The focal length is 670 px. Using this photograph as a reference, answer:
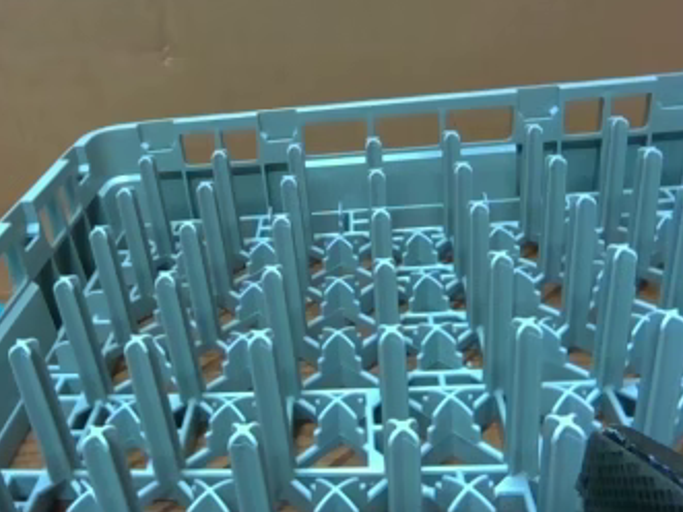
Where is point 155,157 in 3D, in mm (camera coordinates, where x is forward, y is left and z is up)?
(507, 145, 77)

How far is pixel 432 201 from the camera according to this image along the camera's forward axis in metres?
0.503

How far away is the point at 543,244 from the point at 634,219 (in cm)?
5.5

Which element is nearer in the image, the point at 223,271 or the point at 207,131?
the point at 223,271

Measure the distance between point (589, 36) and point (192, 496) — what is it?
0.477 metres

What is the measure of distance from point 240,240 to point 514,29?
287mm

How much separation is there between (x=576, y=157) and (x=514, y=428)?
0.853 ft

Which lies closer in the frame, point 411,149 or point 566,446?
point 566,446

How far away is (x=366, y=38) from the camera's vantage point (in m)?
0.561

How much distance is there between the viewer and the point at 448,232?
48.7cm

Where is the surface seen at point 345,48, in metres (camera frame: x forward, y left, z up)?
(0.564, -0.003, 0.177)

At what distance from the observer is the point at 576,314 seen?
389 millimetres

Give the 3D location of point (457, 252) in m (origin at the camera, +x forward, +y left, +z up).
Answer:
(0.454, -0.075, 0.003)

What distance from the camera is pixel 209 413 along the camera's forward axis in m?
0.346

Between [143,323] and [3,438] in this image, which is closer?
[3,438]

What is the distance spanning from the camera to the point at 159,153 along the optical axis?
1.656ft

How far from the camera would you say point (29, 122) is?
0.583 m

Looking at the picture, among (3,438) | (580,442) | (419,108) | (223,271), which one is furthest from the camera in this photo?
(419,108)

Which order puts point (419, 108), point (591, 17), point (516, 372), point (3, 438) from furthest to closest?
point (591, 17), point (419, 108), point (3, 438), point (516, 372)

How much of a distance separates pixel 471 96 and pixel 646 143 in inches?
4.95

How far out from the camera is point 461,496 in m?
0.284

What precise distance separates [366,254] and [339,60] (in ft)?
0.629

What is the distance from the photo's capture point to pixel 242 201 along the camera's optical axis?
516 mm
